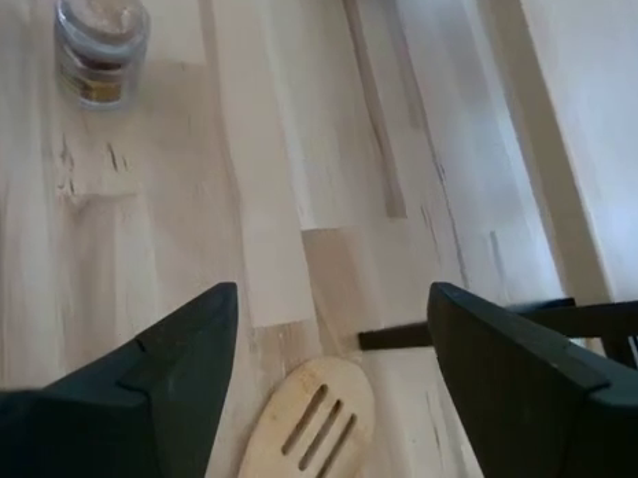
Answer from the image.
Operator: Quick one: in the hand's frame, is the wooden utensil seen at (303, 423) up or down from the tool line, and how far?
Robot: Down by 12.1 cm
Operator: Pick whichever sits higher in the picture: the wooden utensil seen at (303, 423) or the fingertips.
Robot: The fingertips
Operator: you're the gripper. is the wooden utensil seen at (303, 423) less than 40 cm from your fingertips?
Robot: Yep
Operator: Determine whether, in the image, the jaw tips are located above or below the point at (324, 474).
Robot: Above
